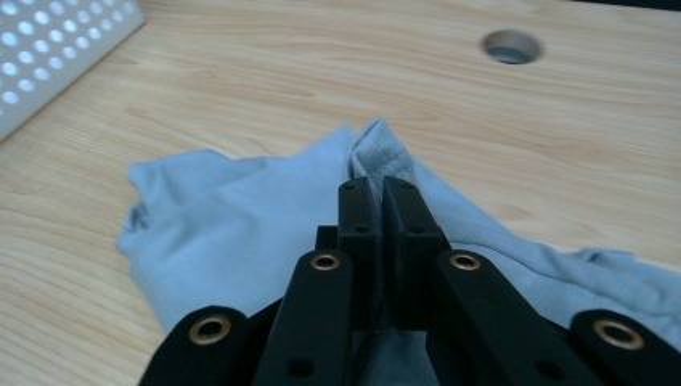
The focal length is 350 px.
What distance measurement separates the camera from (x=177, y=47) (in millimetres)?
331

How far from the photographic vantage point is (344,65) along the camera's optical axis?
0.297 meters

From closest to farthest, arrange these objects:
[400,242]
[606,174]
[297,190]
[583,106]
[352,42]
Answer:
[400,242], [297,190], [606,174], [583,106], [352,42]

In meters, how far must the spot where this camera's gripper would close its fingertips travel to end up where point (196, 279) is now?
0.099

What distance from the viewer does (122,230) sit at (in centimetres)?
20.9

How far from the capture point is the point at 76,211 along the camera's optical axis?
0.757 feet

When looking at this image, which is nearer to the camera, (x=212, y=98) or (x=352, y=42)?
(x=212, y=98)

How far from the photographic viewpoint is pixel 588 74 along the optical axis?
0.883ft

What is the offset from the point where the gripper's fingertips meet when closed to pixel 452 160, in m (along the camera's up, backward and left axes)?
(0.028, -0.119, -0.065)

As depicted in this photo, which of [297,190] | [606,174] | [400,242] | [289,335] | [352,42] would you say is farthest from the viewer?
[352,42]

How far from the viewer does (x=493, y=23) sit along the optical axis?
31.7 centimetres

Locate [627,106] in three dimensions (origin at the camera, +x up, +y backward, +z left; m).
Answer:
(0.061, -0.247, -0.205)

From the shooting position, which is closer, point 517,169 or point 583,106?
point 517,169

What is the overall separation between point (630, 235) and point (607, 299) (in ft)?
0.184

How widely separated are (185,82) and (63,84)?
0.353 feet

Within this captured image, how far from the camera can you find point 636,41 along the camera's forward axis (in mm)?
287

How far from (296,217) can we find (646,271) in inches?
6.73

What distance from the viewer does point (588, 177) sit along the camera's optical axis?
21.6cm

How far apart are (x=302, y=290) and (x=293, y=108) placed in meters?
0.226

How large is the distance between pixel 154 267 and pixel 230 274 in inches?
1.62

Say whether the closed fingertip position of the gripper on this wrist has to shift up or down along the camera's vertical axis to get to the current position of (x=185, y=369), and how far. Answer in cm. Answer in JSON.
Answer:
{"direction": "down", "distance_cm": 1.8}

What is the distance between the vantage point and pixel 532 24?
31.1cm

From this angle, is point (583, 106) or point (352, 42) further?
point (352, 42)

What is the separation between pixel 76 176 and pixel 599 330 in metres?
0.303

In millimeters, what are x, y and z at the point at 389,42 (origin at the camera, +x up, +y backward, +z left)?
(134, -310, -44)

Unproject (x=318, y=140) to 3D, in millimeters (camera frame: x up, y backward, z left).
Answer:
(37, -251, 15)

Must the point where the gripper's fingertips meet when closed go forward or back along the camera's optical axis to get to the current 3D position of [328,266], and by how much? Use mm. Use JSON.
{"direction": "back", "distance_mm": 42}
